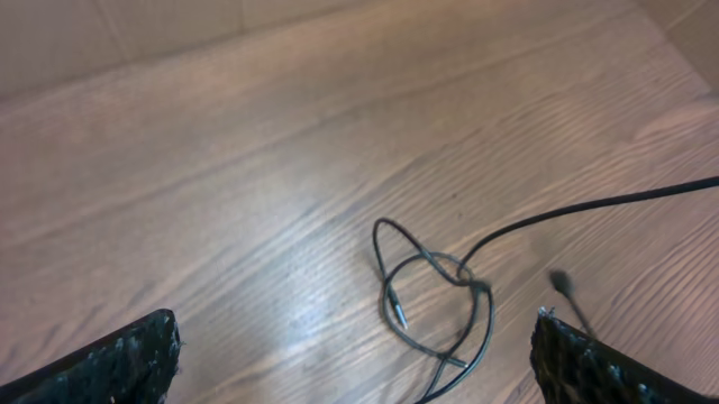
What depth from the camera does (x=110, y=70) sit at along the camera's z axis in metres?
0.428

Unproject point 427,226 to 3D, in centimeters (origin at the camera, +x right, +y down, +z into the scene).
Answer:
(8.2, 2.9, 45.2)

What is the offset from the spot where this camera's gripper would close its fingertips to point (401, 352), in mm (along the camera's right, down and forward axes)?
(45, 129, 299)

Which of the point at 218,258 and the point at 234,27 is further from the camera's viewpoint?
the point at 234,27

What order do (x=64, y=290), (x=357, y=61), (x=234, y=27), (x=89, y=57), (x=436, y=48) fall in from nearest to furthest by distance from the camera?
(x=64, y=290) → (x=89, y=57) → (x=234, y=27) → (x=357, y=61) → (x=436, y=48)

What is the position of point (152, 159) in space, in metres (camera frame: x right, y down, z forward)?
(-0.232, -0.047, 0.404)

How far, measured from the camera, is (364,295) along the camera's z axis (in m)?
0.406

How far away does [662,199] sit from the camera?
555mm

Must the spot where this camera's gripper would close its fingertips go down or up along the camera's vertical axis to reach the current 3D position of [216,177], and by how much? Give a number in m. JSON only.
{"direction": "up", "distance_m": 0.062}

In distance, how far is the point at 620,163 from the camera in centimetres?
56.1

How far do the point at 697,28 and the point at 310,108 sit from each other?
0.728 metres

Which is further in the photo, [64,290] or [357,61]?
[357,61]

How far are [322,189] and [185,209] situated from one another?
0.152 m

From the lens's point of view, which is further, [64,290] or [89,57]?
[89,57]

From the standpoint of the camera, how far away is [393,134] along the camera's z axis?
19.11 inches

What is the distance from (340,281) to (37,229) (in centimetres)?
30.7

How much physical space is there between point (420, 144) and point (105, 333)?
40.7 centimetres

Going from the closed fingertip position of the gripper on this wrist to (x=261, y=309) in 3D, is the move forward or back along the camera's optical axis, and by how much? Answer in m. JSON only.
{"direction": "forward", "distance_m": 0.282}

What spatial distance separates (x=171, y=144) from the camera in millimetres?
414

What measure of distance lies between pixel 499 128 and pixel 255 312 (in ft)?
1.345

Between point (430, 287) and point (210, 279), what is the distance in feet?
0.797

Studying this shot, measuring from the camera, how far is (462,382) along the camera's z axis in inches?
15.69

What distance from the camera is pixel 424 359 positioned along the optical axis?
0.397 metres

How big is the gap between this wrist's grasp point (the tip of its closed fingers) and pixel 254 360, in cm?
31.1

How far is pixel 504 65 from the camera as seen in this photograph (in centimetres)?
57.5

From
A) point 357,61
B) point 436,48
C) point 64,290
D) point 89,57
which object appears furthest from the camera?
point 436,48

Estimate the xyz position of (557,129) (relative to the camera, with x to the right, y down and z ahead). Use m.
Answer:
(0.301, -0.111, 0.555)
